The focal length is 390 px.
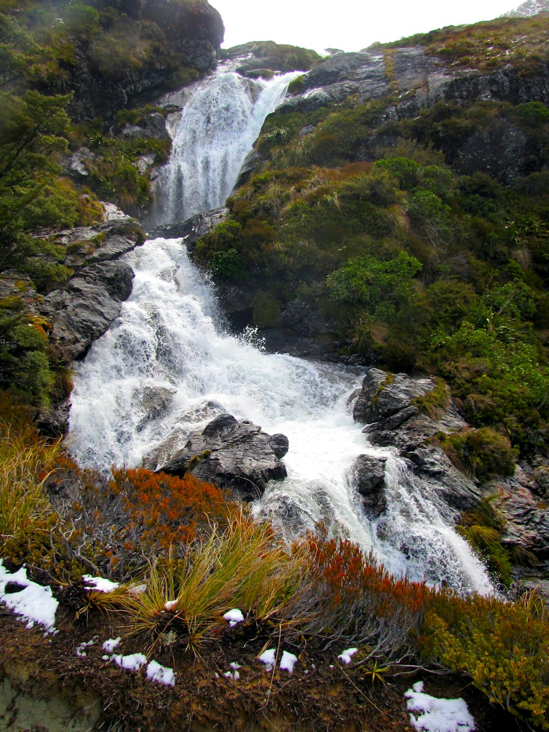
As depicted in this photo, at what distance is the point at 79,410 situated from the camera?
889 centimetres

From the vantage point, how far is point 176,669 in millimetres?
2846

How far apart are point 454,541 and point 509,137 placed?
58.5 ft

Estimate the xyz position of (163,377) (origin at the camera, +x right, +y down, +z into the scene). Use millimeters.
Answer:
(-3045, 317, 10602)

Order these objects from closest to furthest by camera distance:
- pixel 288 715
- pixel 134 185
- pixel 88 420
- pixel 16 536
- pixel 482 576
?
1. pixel 288 715
2. pixel 16 536
3. pixel 482 576
4. pixel 88 420
5. pixel 134 185

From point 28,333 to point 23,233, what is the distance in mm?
1824

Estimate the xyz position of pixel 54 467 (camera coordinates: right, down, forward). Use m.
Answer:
(-2.90, 1.33, 5.07)

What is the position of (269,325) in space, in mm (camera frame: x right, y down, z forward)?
(-177, -1361, 13086)

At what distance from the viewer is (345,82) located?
22938 millimetres

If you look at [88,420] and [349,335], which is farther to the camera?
[349,335]

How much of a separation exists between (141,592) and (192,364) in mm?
8276

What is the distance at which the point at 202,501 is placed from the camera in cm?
523

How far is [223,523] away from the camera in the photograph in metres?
4.82

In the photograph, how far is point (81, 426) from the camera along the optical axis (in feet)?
28.4

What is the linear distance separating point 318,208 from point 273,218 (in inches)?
70.9

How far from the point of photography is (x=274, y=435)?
25.8 ft

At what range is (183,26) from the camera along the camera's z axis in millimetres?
28656

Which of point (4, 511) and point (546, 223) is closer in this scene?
point (4, 511)

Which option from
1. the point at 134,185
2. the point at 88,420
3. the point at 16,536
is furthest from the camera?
the point at 134,185

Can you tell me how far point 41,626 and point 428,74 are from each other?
26582 millimetres

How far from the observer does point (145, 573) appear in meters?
3.57

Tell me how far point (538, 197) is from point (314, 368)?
12.4m

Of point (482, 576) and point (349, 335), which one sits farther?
point (349, 335)
